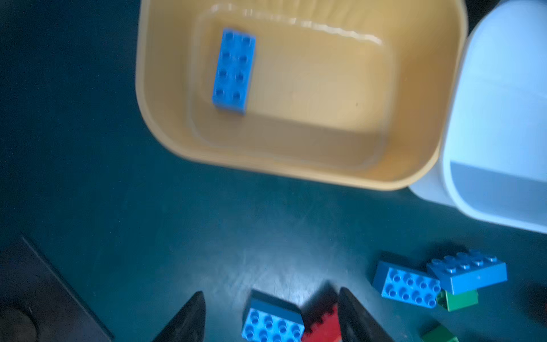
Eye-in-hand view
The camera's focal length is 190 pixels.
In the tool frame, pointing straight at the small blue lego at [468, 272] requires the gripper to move down.
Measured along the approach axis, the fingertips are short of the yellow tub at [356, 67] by 175 mm.
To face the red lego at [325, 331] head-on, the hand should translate 65 mm to the right and 144 mm down.
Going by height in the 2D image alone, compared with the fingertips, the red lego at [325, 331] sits lower.
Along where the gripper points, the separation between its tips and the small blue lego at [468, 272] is 84 mm.
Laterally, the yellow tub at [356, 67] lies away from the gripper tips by 96 mm to the right.
